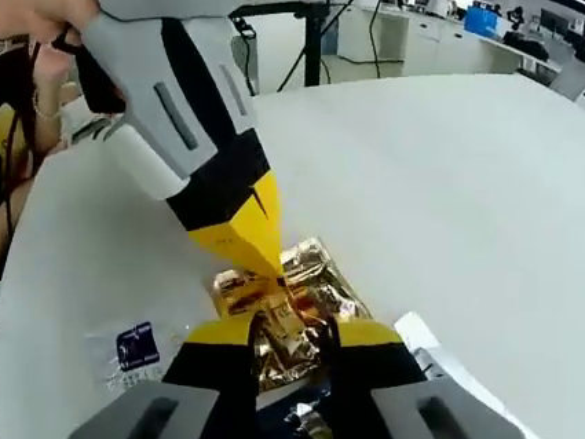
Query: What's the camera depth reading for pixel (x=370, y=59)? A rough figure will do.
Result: About 2.93 meters.
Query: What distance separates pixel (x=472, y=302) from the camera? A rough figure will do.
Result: Around 0.13 meters.
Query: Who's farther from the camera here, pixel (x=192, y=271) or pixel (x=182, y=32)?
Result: I think pixel (x=192, y=271).
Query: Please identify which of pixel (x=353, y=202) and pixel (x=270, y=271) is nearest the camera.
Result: Pixel (x=270, y=271) is closer.
